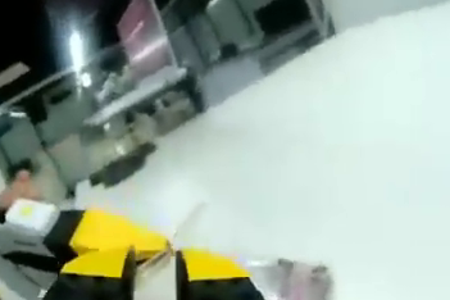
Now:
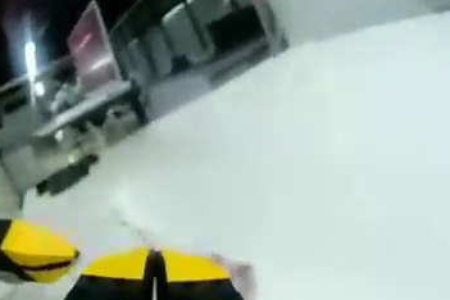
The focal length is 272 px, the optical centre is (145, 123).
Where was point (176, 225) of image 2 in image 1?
[249, 221]
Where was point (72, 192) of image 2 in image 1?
[127, 184]
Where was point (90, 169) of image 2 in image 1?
[147, 159]
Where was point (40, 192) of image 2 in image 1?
[93, 184]
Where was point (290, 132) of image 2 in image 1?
[360, 119]
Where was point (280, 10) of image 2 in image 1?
out of view
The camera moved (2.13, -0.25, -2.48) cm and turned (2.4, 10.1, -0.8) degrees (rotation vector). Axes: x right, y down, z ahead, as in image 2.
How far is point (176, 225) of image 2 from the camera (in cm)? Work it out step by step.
In image 1: (249, 221)
Lens distortion: too large to triangulate
Depth ≈ 24.5 cm
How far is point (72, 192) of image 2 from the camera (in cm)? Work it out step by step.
In image 1: (127, 184)
Lens distortion: small
With the camera's turn undone = (127, 184) rotated by (-2.4, -10.1, 0.8) degrees = (76, 197)
Parallax in y = 197 − 192 = 5 px, too small to triangulate
Depth ≈ 48.2 cm
